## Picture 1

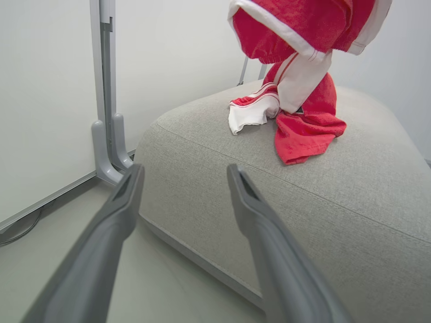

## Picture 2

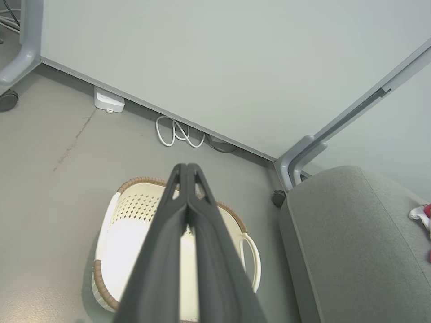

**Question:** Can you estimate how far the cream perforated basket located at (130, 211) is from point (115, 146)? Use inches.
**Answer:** 9

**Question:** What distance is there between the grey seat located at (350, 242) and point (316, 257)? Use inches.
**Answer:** 4

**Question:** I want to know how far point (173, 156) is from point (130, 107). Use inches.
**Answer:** 10

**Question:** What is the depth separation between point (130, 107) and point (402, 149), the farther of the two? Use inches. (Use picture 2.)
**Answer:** 7

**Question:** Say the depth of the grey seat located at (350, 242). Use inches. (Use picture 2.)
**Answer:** 20

